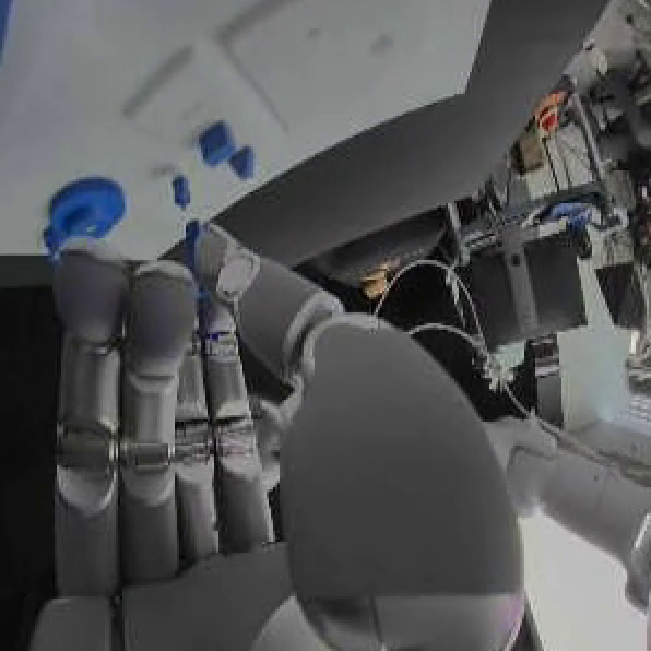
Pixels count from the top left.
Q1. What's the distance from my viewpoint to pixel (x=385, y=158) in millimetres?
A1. 351 mm

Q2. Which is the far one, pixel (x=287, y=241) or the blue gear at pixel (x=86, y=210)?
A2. pixel (x=287, y=241)

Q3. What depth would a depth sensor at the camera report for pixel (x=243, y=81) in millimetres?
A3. 158 mm

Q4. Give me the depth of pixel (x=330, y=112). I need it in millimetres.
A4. 224 mm

